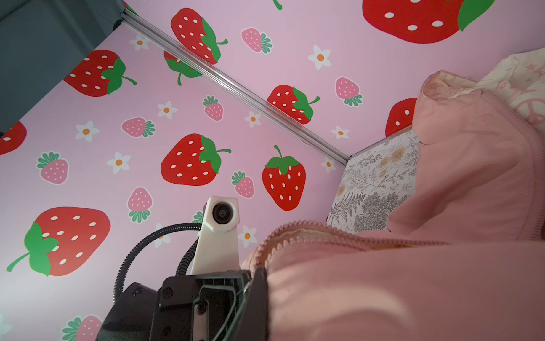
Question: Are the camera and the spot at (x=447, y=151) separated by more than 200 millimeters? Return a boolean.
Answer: True

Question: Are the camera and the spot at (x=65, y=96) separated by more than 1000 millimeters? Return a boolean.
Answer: False

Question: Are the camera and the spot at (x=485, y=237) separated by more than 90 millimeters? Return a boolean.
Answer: True

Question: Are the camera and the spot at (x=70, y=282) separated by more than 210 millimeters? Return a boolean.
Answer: True

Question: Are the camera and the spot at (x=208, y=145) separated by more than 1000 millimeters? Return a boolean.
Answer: False

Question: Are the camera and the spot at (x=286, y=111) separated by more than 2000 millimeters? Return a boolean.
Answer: False

